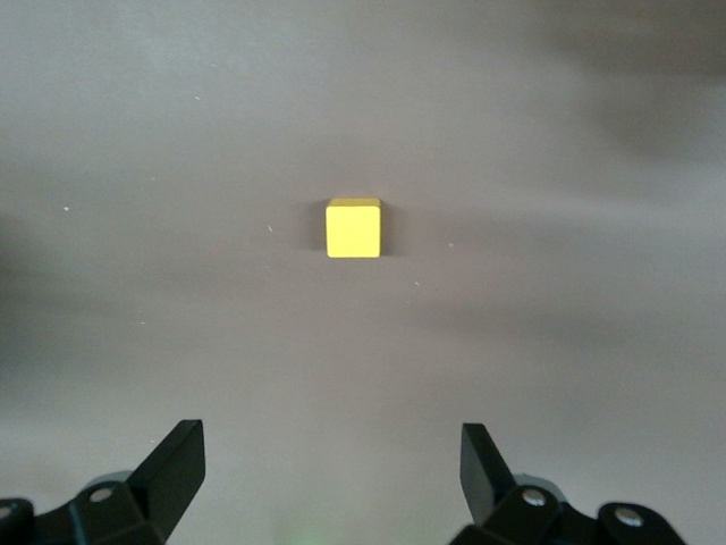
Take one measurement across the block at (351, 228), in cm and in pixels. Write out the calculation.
Physical size ≈ 5.2 cm
Edge pixels: (326, 228), (381, 228)
Size in the image = 381 − 326 = 55 px
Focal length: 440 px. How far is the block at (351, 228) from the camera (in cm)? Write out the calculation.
Distance from the camera = focal length × physical size ÷ size in the image = 440 × 5.2 ÷ 55 = 41.6 cm
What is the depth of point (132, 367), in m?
0.532
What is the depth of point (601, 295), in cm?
47.5
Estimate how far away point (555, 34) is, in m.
0.394
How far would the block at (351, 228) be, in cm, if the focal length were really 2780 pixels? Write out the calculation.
Distance from the camera = focal length × physical size ÷ size in the image = 2780 × 5.2 ÷ 55 = 262.8 cm
